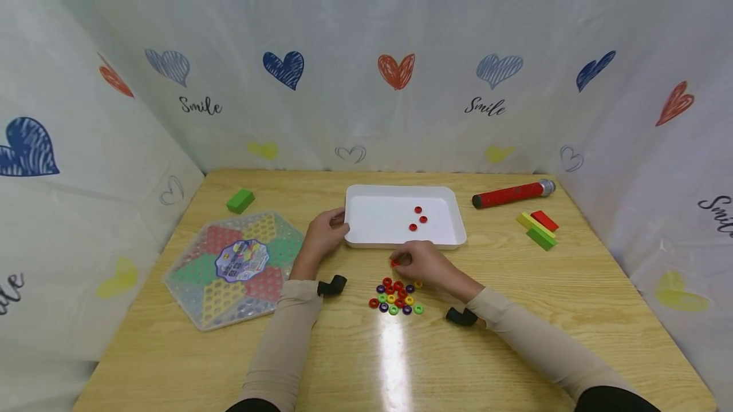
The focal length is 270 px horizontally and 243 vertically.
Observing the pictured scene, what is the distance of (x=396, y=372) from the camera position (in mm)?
437

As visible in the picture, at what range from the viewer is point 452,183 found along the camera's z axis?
0.751m

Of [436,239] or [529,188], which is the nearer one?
[436,239]

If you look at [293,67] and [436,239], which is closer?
[293,67]

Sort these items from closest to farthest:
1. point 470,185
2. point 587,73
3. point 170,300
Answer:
point 170,300 < point 587,73 < point 470,185

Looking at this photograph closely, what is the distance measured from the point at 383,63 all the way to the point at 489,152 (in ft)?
1.293

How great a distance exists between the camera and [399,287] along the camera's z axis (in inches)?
20.76

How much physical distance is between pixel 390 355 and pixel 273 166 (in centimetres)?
58.2

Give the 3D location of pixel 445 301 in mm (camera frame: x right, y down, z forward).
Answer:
(153, 213, 531)

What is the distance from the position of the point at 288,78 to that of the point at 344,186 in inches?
12.39

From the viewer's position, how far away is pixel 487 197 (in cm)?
67.8

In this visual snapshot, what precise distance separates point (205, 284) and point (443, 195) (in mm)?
561

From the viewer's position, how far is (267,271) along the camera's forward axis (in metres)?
0.535

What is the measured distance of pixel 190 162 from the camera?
669 mm

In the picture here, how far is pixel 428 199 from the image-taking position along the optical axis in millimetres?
672

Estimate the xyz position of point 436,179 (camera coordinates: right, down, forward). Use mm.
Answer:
(193, -84, 760)

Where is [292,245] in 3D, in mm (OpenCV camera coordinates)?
(-168, 95, 580)

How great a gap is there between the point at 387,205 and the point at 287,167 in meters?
0.315

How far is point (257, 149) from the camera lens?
2.235 feet

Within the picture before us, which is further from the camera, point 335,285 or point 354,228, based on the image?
point 354,228

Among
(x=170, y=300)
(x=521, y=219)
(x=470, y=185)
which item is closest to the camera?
(x=170, y=300)

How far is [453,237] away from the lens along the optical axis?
0.624m

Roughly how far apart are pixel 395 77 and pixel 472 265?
1.503 ft
